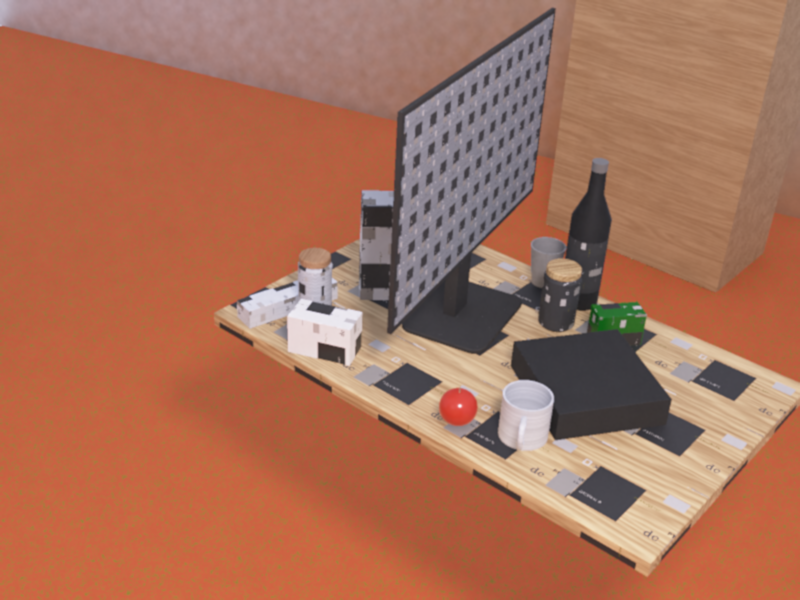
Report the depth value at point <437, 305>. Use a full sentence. By my estimate, point <437, 305> is 2.01 m from the camera.
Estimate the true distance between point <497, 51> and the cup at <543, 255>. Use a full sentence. The direct distance between point <497, 51> and the cup at <543, 255> works out to 0.46 m.
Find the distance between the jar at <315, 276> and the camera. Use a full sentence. The distance from the camera to the jar at <315, 276> comes out to 1.88 m.
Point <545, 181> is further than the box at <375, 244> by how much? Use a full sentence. Along the optical axis, point <545, 181> is offset behind the box at <375, 244> by 2.64 m.
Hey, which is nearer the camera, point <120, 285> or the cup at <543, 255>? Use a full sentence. Comparing how far point <120, 285> and the cup at <543, 255> are from the camera, the nearer is the cup at <543, 255>.
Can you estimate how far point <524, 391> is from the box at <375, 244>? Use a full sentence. The real-world distance between the box at <375, 244> and point <524, 391> is approximately 0.44 m.
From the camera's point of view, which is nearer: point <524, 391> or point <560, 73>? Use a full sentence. Comparing how far point <524, 391> and point <560, 73> are from the camera, the nearer is point <524, 391>.
